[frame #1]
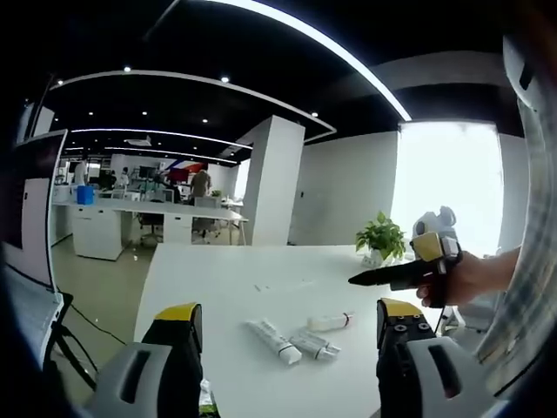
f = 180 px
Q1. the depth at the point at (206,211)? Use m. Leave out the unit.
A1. 2.68

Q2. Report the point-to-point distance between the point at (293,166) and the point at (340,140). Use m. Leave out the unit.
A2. 1.11

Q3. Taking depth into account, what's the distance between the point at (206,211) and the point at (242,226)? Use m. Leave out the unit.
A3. 0.65

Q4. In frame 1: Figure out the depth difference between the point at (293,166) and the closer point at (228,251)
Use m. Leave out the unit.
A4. 1.98

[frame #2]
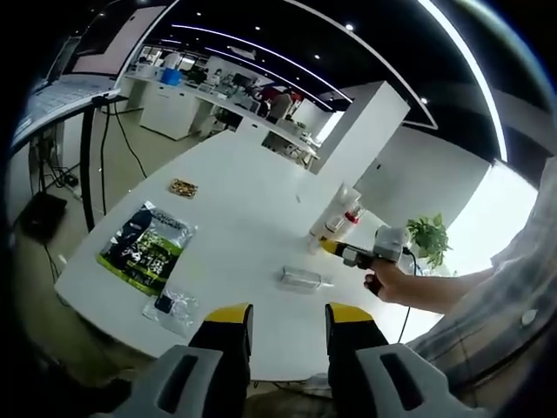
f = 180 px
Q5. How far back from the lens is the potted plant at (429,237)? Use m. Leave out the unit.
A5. 0.87

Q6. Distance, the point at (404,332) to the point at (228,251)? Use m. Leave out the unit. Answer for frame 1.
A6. 1.08

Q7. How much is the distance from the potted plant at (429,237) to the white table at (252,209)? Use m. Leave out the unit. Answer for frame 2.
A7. 1.05

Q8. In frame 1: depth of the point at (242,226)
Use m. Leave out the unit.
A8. 2.94

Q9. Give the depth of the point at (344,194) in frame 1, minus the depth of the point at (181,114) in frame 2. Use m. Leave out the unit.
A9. 1.21

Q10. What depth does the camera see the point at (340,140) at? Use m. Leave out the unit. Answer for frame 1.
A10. 3.20

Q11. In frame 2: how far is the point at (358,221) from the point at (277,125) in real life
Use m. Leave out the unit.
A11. 3.15

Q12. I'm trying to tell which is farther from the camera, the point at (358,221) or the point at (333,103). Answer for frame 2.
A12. point at (333,103)

